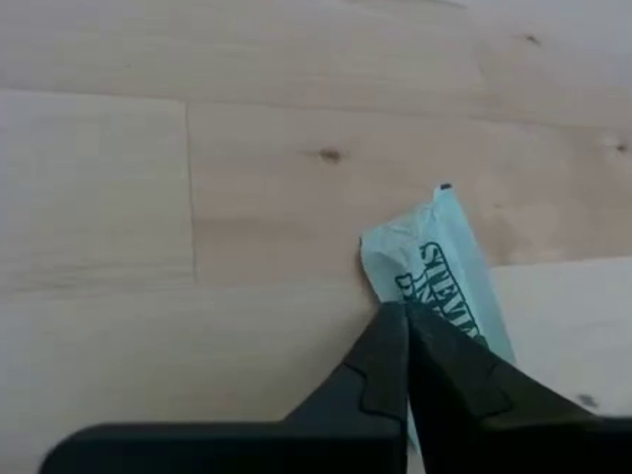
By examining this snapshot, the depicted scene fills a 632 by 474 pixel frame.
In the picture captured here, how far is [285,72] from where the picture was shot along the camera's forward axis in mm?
130

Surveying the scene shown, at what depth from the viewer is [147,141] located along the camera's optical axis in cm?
11.2

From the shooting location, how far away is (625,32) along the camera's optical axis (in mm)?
192

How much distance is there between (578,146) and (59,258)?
0.161 m

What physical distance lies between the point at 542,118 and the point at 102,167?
5.43 inches

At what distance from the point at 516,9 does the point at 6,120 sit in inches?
6.71

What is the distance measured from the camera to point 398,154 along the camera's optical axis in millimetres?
132

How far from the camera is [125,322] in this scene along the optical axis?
98mm

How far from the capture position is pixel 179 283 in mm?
104

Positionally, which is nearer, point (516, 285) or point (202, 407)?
point (202, 407)

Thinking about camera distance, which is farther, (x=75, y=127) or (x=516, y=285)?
(x=516, y=285)

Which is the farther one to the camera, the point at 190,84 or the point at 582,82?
the point at 582,82

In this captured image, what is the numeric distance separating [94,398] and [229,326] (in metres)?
0.028

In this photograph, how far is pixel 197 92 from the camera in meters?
0.120

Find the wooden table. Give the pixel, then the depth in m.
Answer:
(64,159), 0.105 m

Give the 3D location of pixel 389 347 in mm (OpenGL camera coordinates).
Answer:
(13, -19, -79)

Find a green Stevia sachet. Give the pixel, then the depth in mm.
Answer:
(447, 283), 116 mm

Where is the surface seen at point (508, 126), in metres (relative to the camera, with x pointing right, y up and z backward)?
(0.065, 0.037, -0.150)

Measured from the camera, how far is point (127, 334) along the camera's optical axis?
0.320ft
